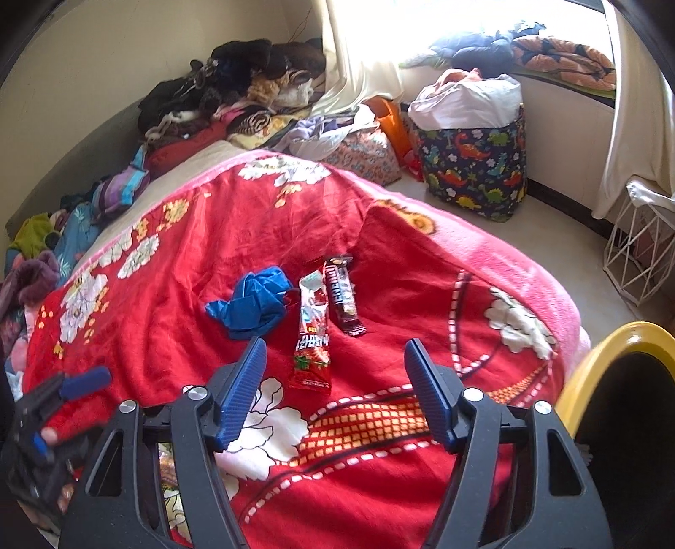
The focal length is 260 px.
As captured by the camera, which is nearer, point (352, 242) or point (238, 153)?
point (352, 242)

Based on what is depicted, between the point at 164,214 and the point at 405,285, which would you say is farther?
the point at 164,214

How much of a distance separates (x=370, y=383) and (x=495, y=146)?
97.7 cm

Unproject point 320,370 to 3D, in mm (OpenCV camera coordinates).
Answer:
(-10, 62, 164)

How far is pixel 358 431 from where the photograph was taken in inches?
5.65

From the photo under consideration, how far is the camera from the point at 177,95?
1.105 meters

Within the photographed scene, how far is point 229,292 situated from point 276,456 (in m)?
0.172

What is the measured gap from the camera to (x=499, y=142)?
71.8cm

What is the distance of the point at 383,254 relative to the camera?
0.750ft

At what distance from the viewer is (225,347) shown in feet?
0.677

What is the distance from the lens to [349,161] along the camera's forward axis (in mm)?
1201

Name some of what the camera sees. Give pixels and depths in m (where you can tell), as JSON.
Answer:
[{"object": "dinosaur-print bag", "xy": [477, 169], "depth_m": 0.845}, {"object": "yellow-rimmed bin", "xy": [625, 372]}, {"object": "red snack wrapper", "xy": [312, 334], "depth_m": 0.179}, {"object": "red flowered blanket", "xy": [236, 237], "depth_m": 0.314}, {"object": "white wire basket", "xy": [641, 258]}, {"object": "dark chocolate-bar wrapper", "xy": [343, 294], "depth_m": 0.211}]

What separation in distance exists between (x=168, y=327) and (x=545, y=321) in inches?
14.46

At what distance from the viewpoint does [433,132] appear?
872mm

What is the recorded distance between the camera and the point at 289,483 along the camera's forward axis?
113mm

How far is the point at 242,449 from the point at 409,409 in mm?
111

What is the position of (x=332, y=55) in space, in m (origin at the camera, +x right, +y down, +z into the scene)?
(-0.022, -1.443, 1.220)

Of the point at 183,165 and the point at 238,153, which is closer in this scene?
the point at 238,153
